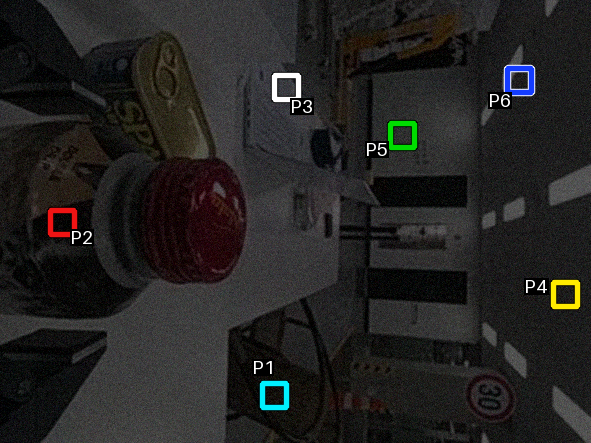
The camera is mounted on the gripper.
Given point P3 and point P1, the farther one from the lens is point P1.
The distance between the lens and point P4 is 4.13m.
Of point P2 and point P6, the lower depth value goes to point P2.
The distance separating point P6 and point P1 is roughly 6.01m.
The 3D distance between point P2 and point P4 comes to 4.96m.
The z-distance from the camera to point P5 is 7.98m.
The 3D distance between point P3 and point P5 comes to 7.42m.
